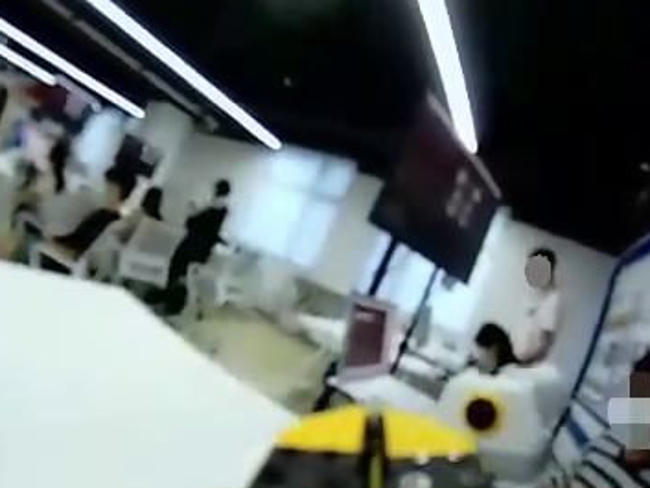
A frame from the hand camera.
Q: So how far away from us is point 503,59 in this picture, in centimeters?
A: Point 503,59 sits about 229.8 cm away.
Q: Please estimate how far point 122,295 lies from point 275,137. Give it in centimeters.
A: About 474.5 cm, straight-line.
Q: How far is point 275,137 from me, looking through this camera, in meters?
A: It's about 5.579 m away.
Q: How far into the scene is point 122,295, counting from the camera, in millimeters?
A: Roughly 1169 mm from the viewpoint.
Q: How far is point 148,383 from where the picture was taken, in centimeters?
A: Maybe 71.4 cm.
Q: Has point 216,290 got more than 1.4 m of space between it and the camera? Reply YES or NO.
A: YES
